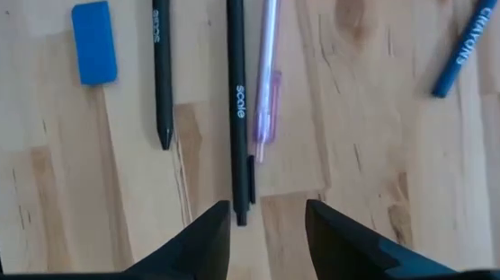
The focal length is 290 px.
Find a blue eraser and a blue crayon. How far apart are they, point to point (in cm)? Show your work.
Blue eraser: at (91, 13), depth ~ 17.6 cm
Blue crayon: at (481, 18), depth ~ 16.0 cm
Difference in the image plane ~ 22.4 cm
Depth difference = 17.6 - 16.0 = 1.6 cm
Distance = sqrt(difference in the image plane**2 + depth difference**2) = sqrt(22.4**2 + 1.6**2) = 22.5 cm
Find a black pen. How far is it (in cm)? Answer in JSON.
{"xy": [159, 30], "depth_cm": 17.1}
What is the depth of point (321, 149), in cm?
17.5
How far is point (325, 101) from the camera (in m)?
0.172
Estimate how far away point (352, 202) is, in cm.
17.5
